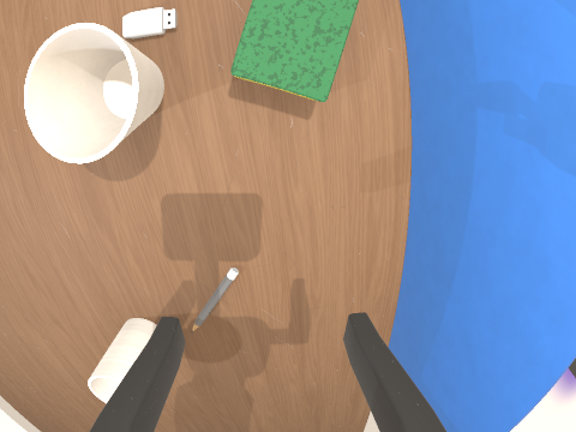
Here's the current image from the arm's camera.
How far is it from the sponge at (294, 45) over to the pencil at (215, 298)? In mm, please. 214 mm
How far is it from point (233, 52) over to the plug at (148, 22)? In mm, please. 64 mm
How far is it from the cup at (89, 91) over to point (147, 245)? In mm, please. 137 mm
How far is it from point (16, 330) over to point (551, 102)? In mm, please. 847 mm
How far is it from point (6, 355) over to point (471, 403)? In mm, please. 997 mm
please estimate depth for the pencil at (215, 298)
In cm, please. 25.2 cm
